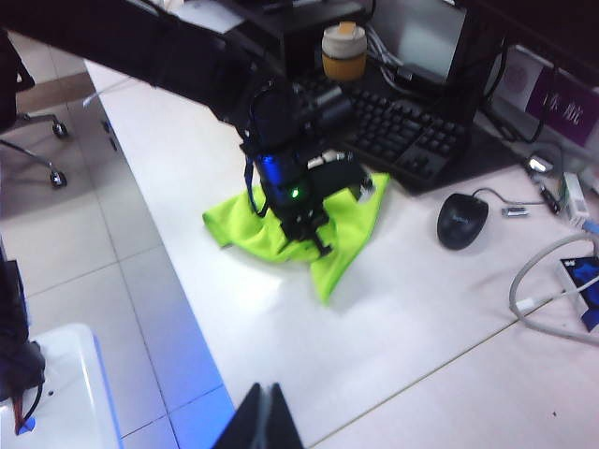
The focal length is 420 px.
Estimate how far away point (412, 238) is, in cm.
61.4
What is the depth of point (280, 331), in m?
0.52
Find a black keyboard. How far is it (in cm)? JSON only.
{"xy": [403, 131], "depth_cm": 70.8}
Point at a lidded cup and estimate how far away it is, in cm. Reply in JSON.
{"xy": [343, 51], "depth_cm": 79.4}
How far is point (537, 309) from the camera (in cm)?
53.5
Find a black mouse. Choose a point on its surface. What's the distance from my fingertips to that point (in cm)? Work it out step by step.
Where the fingertips would meet: pixel (265, 388), depth ~ 9.6 cm
Black mouse: pixel (461, 220), depth ~ 59.1 cm
Forward = object depth - fingertip depth = 59.1 - 9.6 = 49.5 cm
Right of the fingertips ~ 22.6 cm
Down from the fingertips ~ -4.1 cm
Total distance = sqrt(forward**2 + right**2 + down**2) = sqrt(49.5**2 + 22.6**2 + (-4.1)**2) = 54.6 cm
